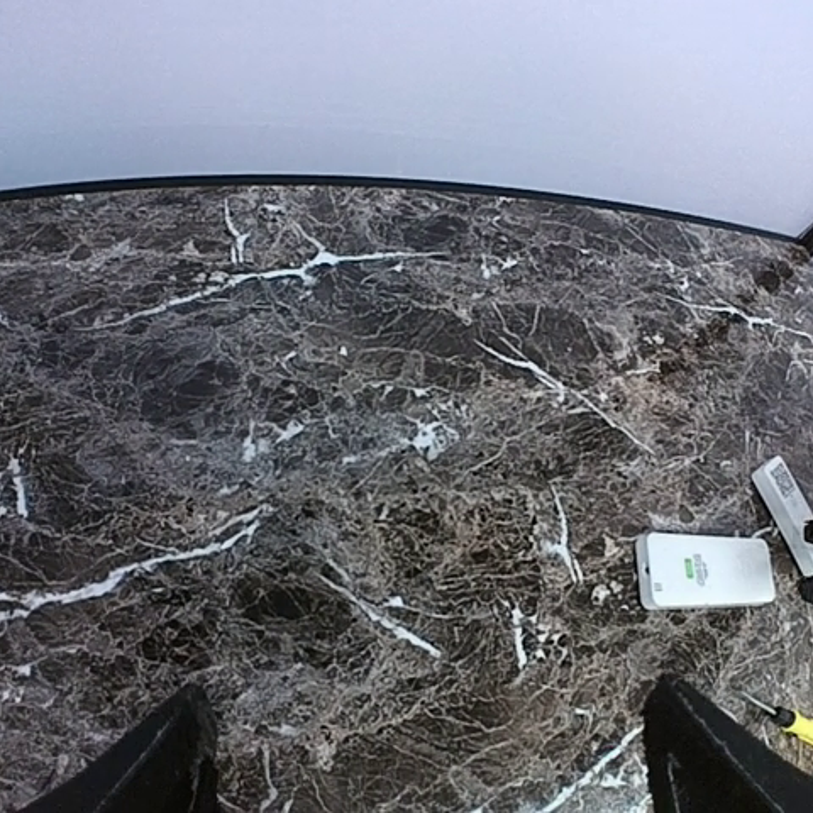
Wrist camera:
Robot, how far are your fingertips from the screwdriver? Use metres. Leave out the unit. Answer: 0.441
